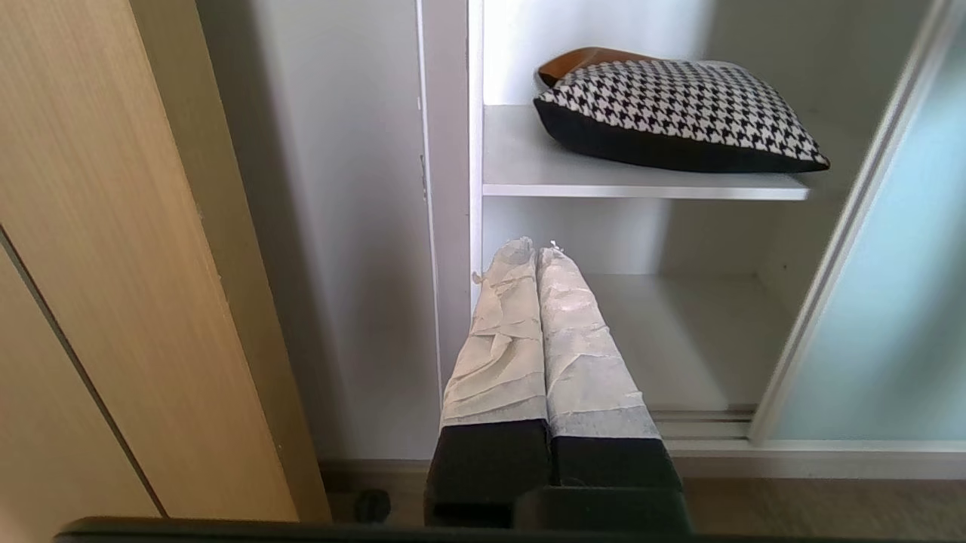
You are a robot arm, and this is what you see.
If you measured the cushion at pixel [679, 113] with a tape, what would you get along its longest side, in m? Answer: About 0.383 m, I think.
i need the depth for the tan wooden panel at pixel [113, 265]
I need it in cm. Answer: The tan wooden panel at pixel [113, 265] sits about 30.4 cm away.
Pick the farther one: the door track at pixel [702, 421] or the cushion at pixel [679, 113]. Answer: It's the door track.
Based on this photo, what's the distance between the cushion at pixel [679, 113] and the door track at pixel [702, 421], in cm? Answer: ~56.6 cm
